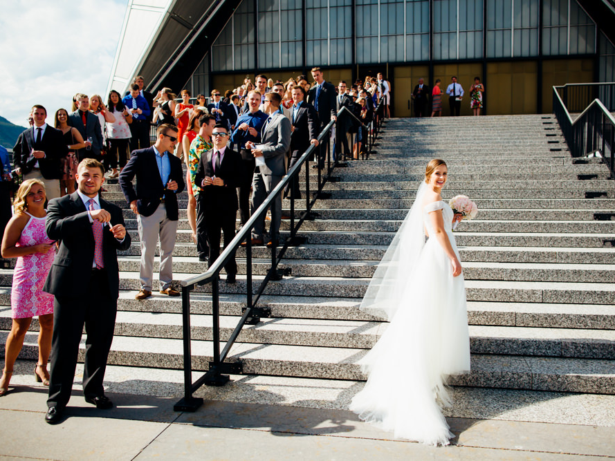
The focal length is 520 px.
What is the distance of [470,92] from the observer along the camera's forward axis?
21074 millimetres

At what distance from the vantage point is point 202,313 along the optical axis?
19.1 ft

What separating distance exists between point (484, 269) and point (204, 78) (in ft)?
65.1

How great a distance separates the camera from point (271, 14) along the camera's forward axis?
2252 cm

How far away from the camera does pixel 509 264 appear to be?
6340mm

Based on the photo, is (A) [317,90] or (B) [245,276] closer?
(B) [245,276]

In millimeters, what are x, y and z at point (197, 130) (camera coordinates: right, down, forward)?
(-1701, -1541, 8077)

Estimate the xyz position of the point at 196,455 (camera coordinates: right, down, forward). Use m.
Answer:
(-0.74, 1.50, 3.48)

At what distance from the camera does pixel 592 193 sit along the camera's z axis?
26.3 feet

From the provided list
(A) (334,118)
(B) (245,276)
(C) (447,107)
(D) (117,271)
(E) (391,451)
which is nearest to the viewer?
(E) (391,451)

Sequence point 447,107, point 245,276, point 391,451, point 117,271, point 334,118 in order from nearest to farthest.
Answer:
1. point 391,451
2. point 117,271
3. point 245,276
4. point 334,118
5. point 447,107

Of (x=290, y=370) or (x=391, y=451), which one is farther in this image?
(x=290, y=370)

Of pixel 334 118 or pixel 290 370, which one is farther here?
pixel 334 118

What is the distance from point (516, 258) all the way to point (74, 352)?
16.4 ft

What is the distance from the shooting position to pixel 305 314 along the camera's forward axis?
558cm

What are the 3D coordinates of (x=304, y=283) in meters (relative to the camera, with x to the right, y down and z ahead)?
(-0.03, 0.61, 5.99)

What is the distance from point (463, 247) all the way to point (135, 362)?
14.0 feet

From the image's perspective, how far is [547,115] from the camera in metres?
15.4

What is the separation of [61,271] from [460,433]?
10.7ft

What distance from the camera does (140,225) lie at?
6.03 m

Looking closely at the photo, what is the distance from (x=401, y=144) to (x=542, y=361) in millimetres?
8944

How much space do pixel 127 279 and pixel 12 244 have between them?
1.93 m

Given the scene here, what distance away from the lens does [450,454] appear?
3.40 m
